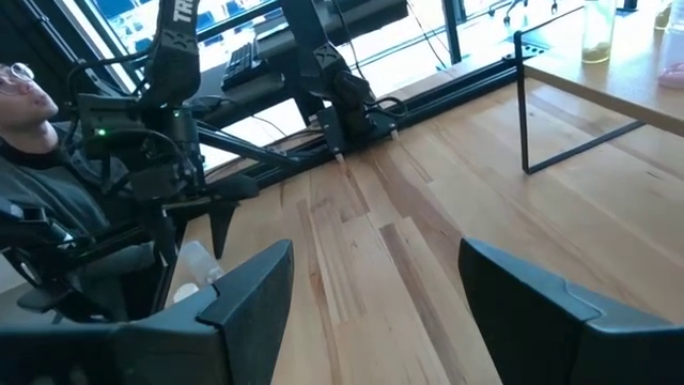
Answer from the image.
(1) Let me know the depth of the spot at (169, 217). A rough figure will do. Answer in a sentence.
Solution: Seen from the camera, the spot at (169, 217) lies at a depth of 44 centimeters.
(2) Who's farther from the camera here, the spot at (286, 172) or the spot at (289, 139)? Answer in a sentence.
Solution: Looking at the spot at (286, 172) and the spot at (289, 139), the one further back is the spot at (289, 139).
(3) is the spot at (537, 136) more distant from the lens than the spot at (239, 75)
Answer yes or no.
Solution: No
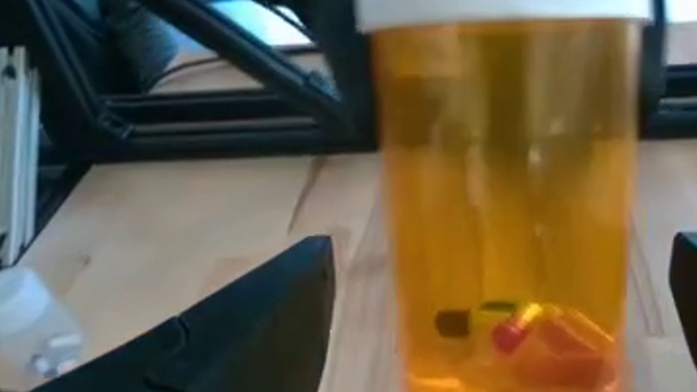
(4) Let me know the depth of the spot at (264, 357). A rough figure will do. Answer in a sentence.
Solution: Seen from the camera, the spot at (264, 357) lies at a depth of 8 centimeters.
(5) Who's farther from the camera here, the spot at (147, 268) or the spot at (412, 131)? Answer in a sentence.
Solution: Looking at the spot at (147, 268) and the spot at (412, 131), the one further back is the spot at (147, 268).
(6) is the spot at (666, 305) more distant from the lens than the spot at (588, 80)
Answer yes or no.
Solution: Yes
